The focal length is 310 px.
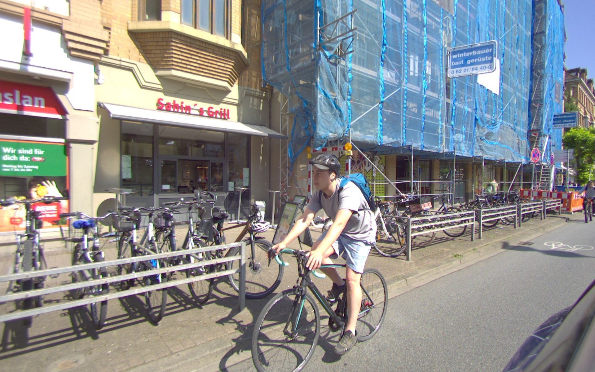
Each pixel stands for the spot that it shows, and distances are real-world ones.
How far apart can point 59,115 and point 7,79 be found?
3.05 feet

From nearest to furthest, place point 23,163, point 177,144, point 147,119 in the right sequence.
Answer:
point 23,163 → point 147,119 → point 177,144

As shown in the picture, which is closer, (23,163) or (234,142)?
(23,163)

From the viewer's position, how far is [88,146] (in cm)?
742

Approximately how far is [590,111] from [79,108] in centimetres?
6549

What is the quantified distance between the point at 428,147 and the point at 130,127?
10580mm

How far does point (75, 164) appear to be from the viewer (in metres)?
6.12

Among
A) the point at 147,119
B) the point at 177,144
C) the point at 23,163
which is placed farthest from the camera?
the point at 177,144

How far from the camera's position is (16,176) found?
5.71m

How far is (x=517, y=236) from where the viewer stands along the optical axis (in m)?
8.47

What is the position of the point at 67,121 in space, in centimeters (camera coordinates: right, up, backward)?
(-440, 115, -600)

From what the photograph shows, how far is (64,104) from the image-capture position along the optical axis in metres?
5.98

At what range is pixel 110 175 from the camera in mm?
7860

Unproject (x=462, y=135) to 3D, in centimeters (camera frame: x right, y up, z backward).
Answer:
(737, 199, -1340)

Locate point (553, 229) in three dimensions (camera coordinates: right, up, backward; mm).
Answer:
(8870, -1540, -10513)

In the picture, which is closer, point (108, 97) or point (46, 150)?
point (46, 150)

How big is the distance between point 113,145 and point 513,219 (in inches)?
524

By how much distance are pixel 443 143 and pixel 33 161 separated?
12579mm

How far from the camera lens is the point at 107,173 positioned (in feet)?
25.7

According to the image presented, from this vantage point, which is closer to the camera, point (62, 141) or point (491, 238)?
point (62, 141)

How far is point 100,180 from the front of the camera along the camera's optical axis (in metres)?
7.72

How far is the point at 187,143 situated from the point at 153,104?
3878 millimetres

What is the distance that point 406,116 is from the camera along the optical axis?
10.4 metres
